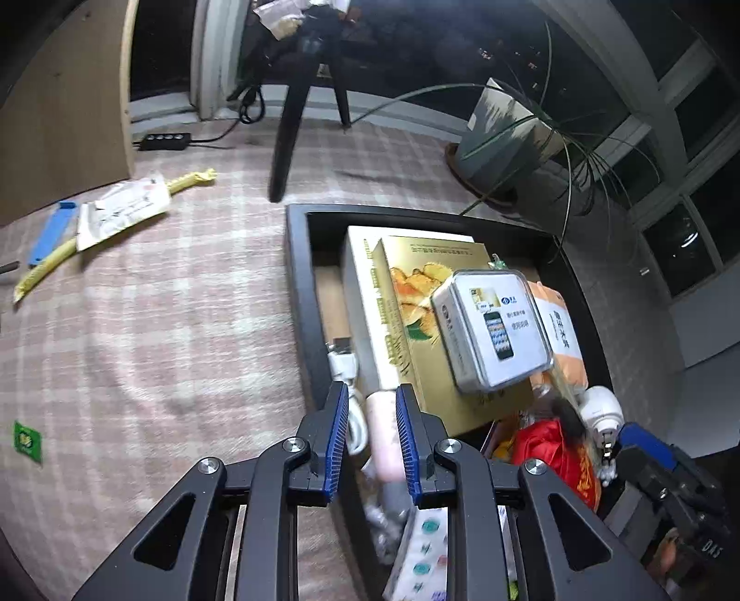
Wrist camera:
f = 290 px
Q1. Where along the depth axis is the spot at <190, 131>, counting from the camera (m)? Number only.
A1. 0.228

Q2. Let me know the depth of the spot at <280, 304>. In m, please. Number only.
A2. 0.195

Q3. Give me the depth of the spot at <255, 313>. In m, please. Number only.
A3. 0.187

Q4. For this image, is the spot at <584, 247> less than 0.2 m away from the camera?
A4. No

